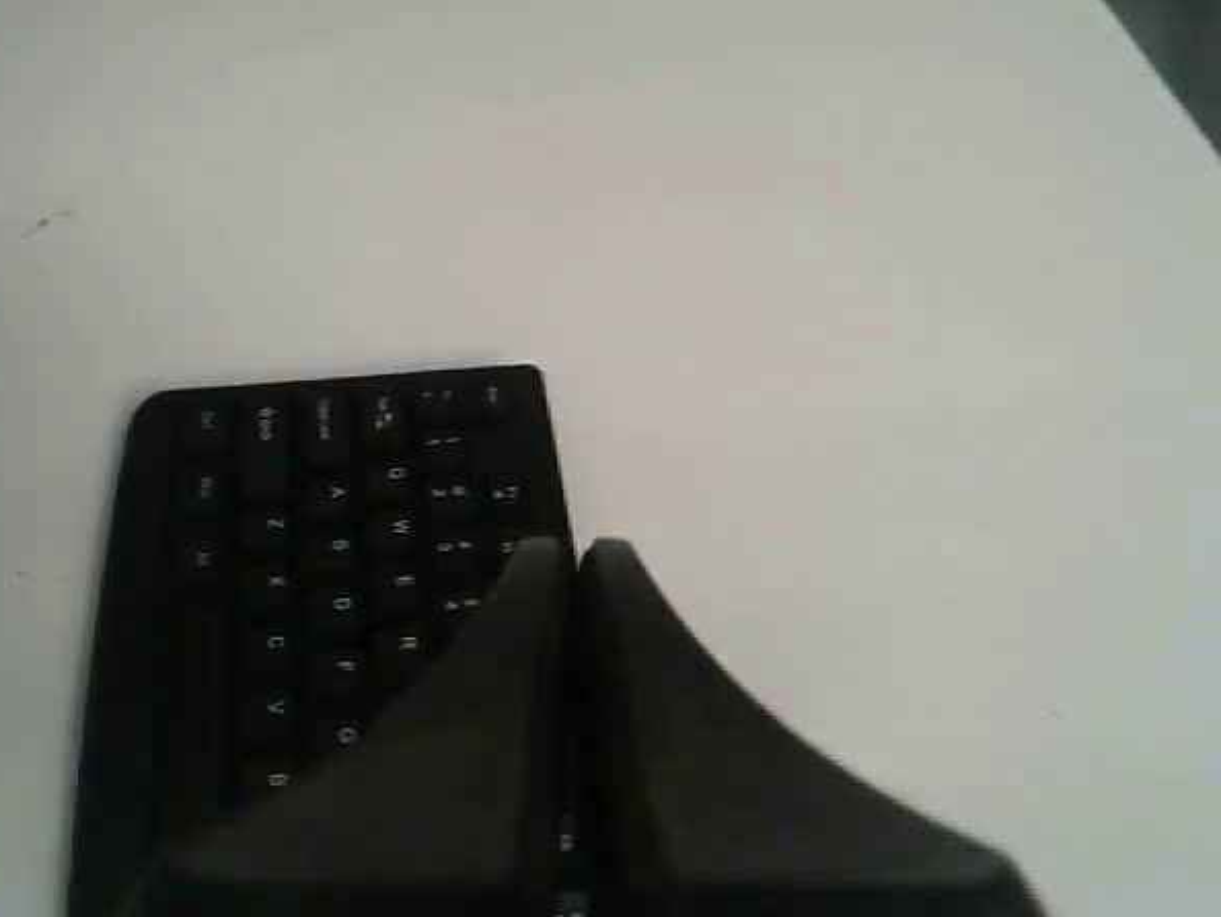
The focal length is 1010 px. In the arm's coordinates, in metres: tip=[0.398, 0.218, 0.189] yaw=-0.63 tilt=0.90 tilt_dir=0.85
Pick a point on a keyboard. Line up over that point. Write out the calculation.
Keyboard: at (313, 531)
Going straight down, the gripper lands at: (474, 852)
Gap right in the picture: about -0.054 m
Gap up in the picture: about 0.087 m
Picture right, in the arm's axes = (cos(yaw), sin(yaw)) = (cos(-0.63), sin(-0.63)) = (0.808, -0.589)
Picture up, in the arm's axes = (-sin(yaw), cos(yaw)) = (0.589, 0.808)
Move = gap right * picture right + gap up * picture up = -0.054 * (0.808, -0.589) + 0.087 * (0.589, 0.808) = (0.008, 0.102) m
New position = tip + move = (0.398, 0.218) + (0.008, 0.102) = (0.406, 0.320) m
Distance to move = sqrt(0.008^2 + 0.102^2) = 0.102 m
Lined up before moving (within 0.02 m)? 0.102 >= 0.02, so no
